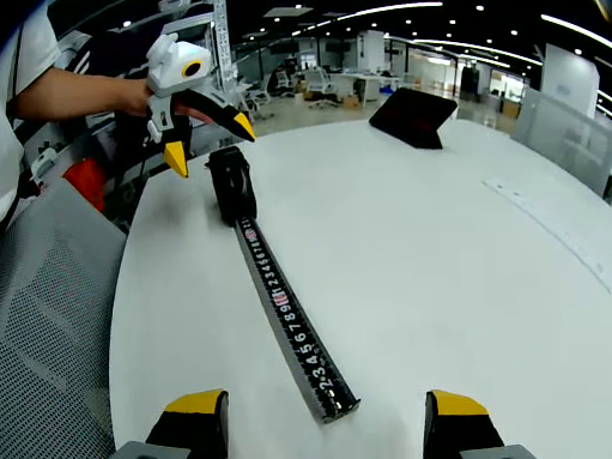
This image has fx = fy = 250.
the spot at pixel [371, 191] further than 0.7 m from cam No.
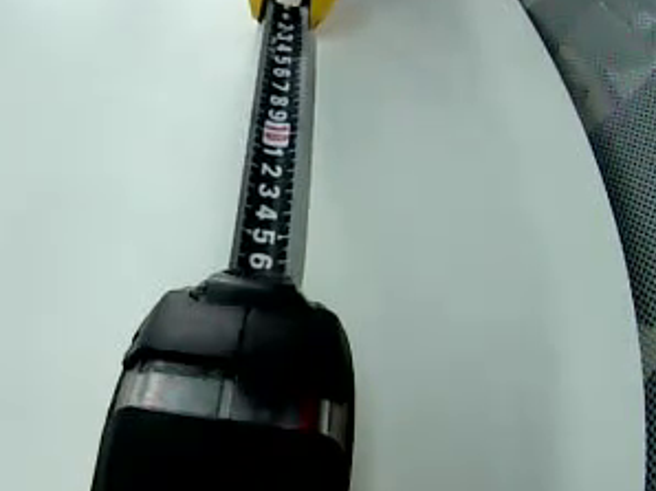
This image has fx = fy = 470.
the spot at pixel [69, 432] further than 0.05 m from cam Yes.
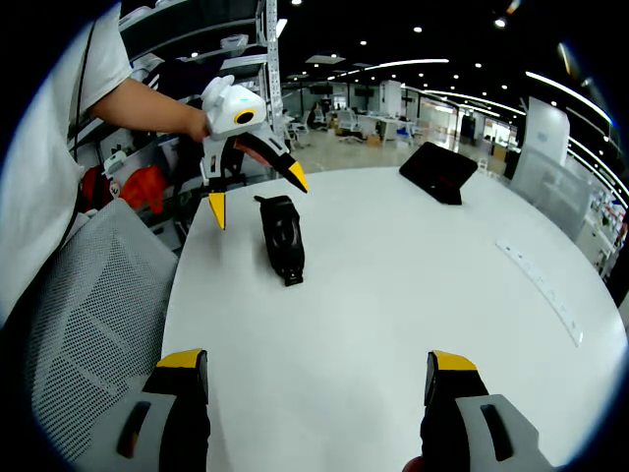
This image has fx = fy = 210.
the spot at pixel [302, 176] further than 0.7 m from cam No.
